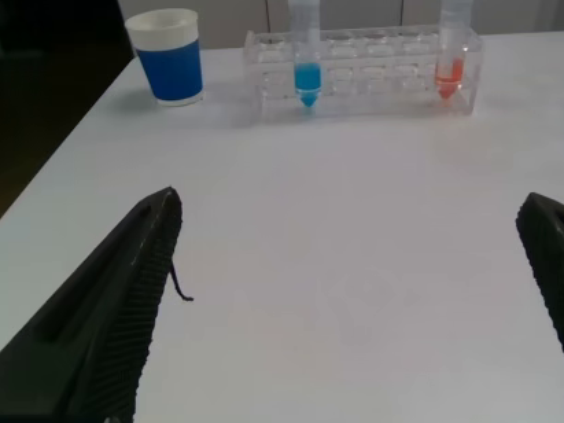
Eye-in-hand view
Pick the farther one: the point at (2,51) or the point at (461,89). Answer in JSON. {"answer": "point at (2,51)"}
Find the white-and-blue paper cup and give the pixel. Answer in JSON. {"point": [169, 55]}
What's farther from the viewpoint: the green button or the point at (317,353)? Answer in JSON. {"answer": null}
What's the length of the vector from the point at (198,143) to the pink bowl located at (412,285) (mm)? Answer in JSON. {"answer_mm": null}
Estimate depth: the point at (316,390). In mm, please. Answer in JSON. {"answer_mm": 239}
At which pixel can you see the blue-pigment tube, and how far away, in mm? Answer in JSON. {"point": [305, 51], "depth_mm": 449}
